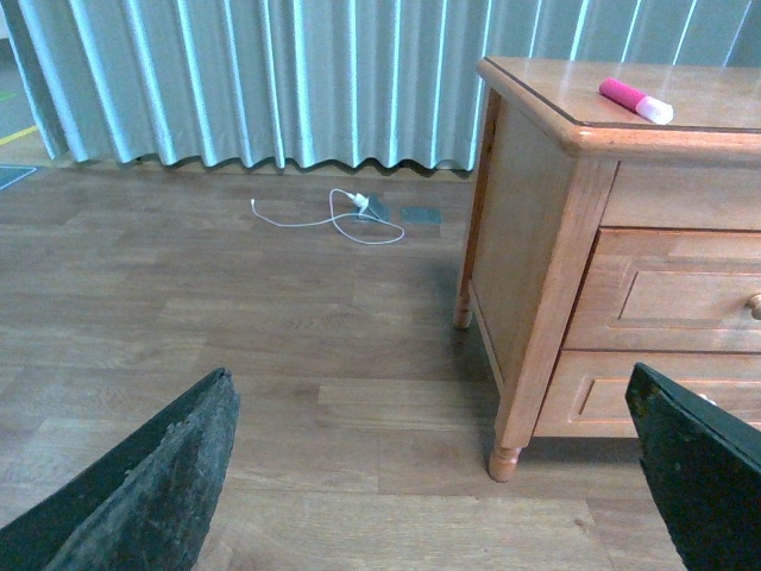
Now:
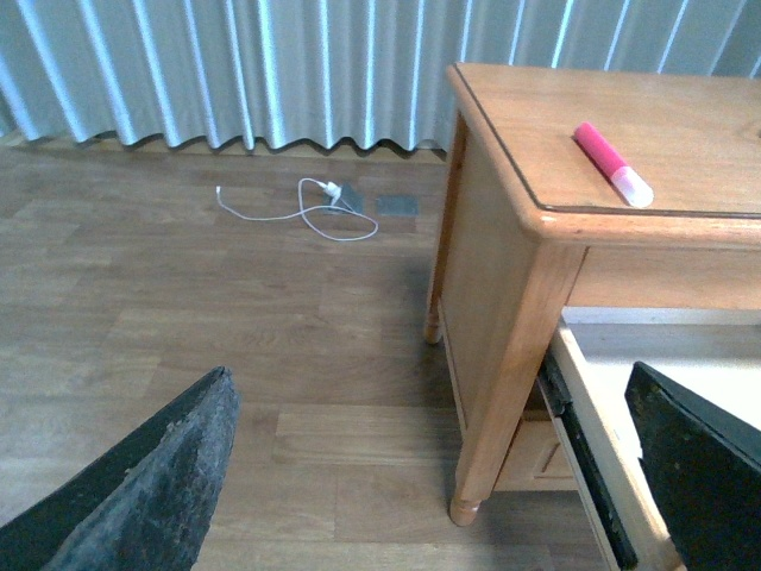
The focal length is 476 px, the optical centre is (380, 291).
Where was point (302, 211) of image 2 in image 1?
[333, 217]
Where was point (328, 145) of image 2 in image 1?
[354, 165]
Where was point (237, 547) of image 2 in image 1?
[286, 497]
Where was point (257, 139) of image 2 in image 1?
[287, 160]
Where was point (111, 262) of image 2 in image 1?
[156, 260]
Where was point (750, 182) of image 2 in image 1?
[758, 116]
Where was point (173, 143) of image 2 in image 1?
[209, 163]
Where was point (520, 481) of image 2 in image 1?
[558, 424]
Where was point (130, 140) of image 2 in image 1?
[170, 161]
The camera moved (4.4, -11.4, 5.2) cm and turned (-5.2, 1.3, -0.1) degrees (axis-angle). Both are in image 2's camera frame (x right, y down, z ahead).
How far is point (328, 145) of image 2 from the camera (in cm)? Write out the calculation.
Match in image 1: (354, 165)
Lens distortion: small
Without the rotation = (354, 165) rotated by (5.2, -1.3, 0.1) degrees = (342, 117)
Disparity in y = 117 - 145 = -28 px
Pixels from centre = 117 - 291 = -174 px
Depth = (focal length · move down - pixels from centre · move ahead) / disparity = (476 · (-11.4) - (-174) · 5.2) / (-28) = (-5426.4 - (-904.8)) / (-28) = -4521.6 / (-28) = 161.5 cm
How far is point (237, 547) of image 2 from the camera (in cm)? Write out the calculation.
Match in image 1: (286, 497)
Lens distortion: small
Without the rotation = (286, 497) rotated by (5.2, -1.3, 0.1) degrees = (278, 448)
Disparity in y = 448 - 547 = -99 px
Pixels from centre = 448 - 291 = 157 px
Depth = (focal length · move down - pixels from centre · move ahead) / disparity = (476 · (-11.4) - 157 · 5.2) / (-99) = (-5426.4 - 816.4) / (-99) = -6242.8 / (-99) = 63.1 cm
